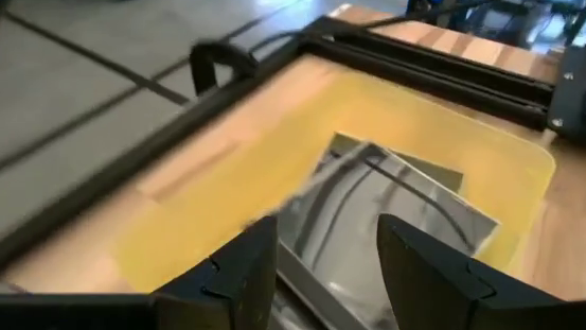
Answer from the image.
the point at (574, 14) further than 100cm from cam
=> yes
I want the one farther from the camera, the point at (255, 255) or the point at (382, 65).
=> the point at (382, 65)
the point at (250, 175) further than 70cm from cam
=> no
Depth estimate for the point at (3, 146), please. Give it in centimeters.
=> 158.7cm
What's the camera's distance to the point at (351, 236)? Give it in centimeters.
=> 24.3cm
